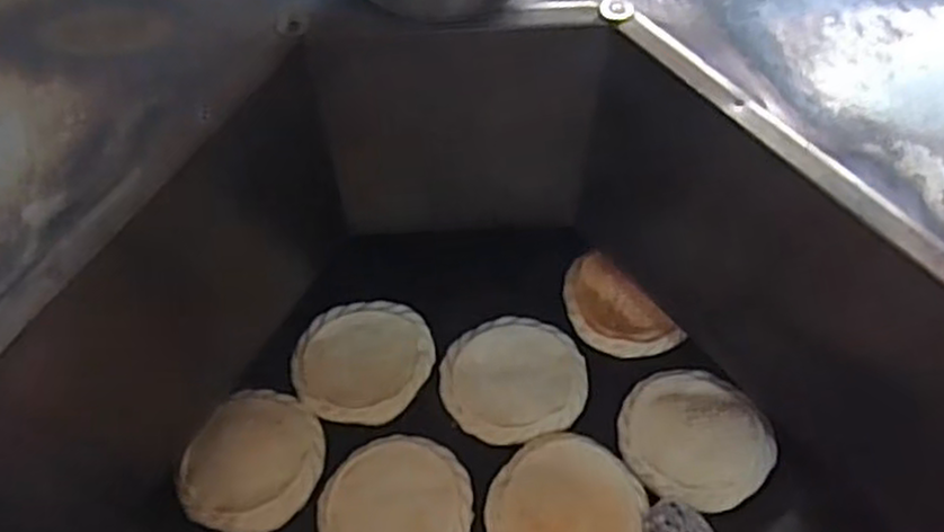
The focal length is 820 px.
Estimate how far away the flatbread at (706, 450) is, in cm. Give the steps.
Endpoints: (617, 443), (777, 444)
Actual span ~ 14.3 cm
Apparent span = sqrt((777 - 617)**2 + (444 - 443)**2) = 160 px
Depth = focal length * actual span / apparent span = 820 * 14.3 / 160 = 73.3 cm
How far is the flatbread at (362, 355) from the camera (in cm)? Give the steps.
Endpoints: (290, 361), (435, 360)
Actual span ~ 14.0 cm
Apparent span = sqrt((435 - 290)**2 + (361 - 360)**2) = 145 px
Depth = focal length * actual span / apparent span = 820 * 14.0 / 145 = 79.2 cm
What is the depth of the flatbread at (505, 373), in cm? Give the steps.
Endpoints: (439, 381), (589, 381)
Actual span ~ 14.2 cm
Apparent span = 589 - 439 = 150 px
Depth = focal length * actual span / apparent span = 820 * 14.2 / 150 = 77.6 cm
